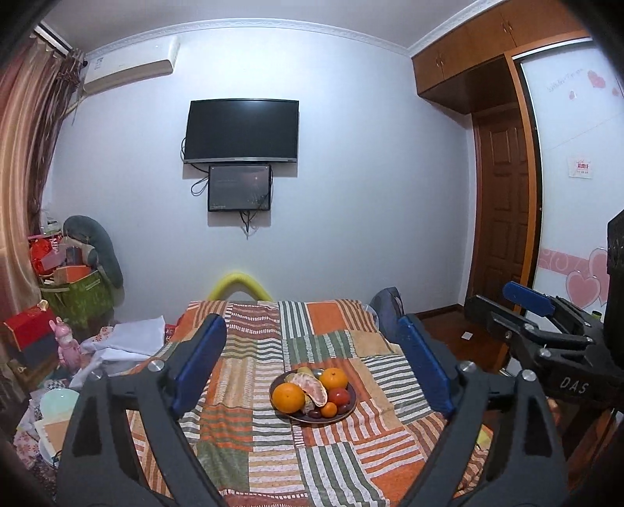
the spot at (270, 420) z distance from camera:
15 inches
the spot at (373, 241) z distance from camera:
68 inches
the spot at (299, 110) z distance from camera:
56 inches
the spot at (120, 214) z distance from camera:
48 inches
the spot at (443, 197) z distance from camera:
72 inches
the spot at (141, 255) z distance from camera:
52 inches
